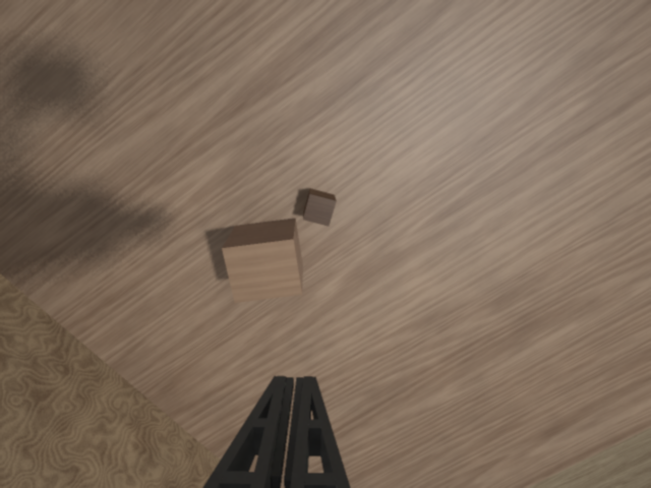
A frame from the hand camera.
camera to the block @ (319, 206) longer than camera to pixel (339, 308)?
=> no
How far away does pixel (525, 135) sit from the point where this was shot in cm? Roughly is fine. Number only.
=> 33
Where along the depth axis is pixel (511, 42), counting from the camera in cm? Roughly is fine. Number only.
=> 31
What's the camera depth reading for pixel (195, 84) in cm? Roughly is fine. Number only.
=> 31
